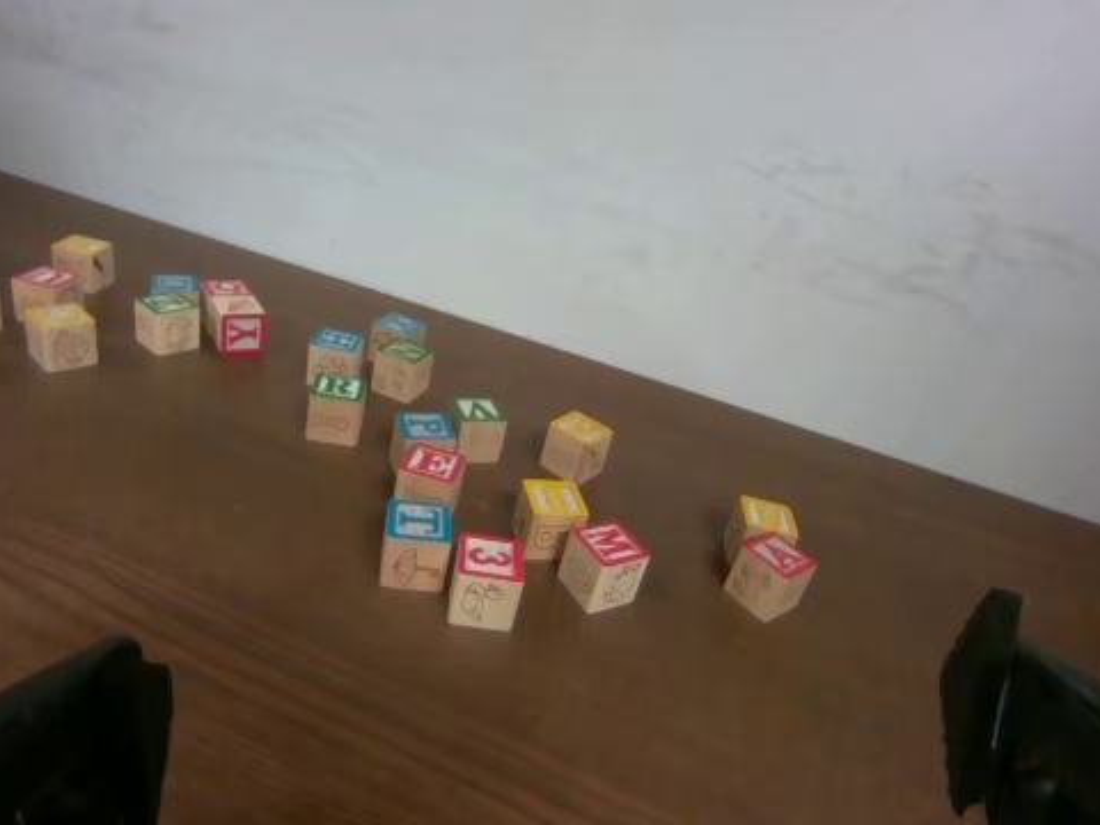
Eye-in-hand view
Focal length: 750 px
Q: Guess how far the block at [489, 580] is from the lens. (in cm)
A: approx. 32.8 cm
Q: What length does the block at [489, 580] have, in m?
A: approx. 0.041 m
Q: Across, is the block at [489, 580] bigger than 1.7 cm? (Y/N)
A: Y
